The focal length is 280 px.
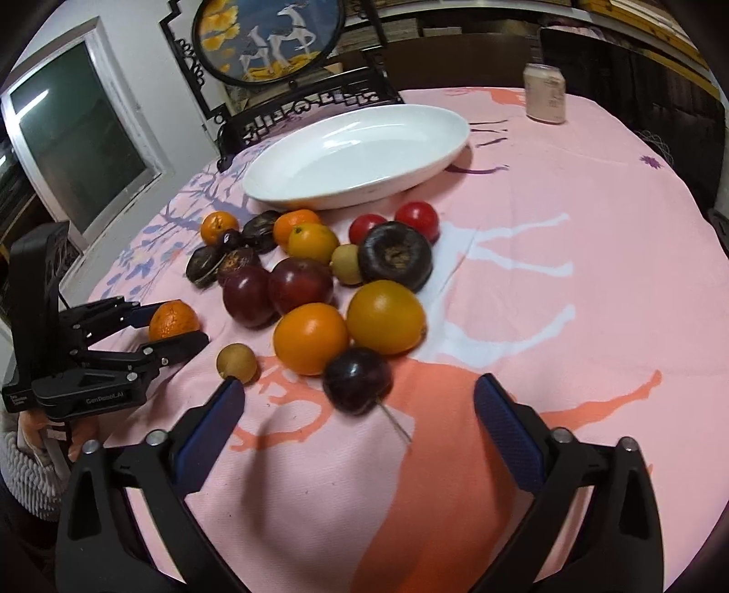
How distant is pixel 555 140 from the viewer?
0.788 feet

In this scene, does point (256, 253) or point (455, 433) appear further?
point (256, 253)

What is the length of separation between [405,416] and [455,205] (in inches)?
6.45

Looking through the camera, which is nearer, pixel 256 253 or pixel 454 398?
pixel 454 398

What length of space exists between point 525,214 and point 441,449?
16.9cm

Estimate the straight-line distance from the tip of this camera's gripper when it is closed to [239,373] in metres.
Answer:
0.071

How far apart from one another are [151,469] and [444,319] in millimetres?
144

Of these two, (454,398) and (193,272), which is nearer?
(454,398)

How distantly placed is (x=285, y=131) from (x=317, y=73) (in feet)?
2.740

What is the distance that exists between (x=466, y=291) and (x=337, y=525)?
0.138 metres

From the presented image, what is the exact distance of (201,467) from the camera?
0.220ft

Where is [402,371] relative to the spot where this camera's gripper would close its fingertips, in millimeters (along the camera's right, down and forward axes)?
(19, -1, 4)

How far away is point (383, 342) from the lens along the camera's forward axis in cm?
12.7

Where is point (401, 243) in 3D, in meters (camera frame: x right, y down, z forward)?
(0.023, -0.030, 0.156)

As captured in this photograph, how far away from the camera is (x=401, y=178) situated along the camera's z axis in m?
0.193

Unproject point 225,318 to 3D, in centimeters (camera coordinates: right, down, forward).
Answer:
(-10.3, 1.5, 19.5)

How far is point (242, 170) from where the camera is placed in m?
0.429

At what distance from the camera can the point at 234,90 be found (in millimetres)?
1163

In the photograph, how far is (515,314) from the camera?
0.435 ft

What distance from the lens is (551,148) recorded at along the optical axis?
0.748 feet

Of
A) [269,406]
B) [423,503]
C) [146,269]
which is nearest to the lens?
[423,503]

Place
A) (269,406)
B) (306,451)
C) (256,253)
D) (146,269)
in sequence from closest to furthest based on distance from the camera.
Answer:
(306,451)
(269,406)
(256,253)
(146,269)

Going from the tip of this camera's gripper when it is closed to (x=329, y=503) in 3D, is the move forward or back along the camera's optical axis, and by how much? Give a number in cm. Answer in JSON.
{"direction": "back", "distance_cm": 3.1}

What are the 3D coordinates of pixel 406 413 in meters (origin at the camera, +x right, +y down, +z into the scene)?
(0.021, 0.053, 0.120)

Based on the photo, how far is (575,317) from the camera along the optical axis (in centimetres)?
11.8

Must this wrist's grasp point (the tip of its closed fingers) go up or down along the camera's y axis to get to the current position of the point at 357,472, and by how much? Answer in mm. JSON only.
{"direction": "down", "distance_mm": 40}

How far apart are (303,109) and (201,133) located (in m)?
1.095
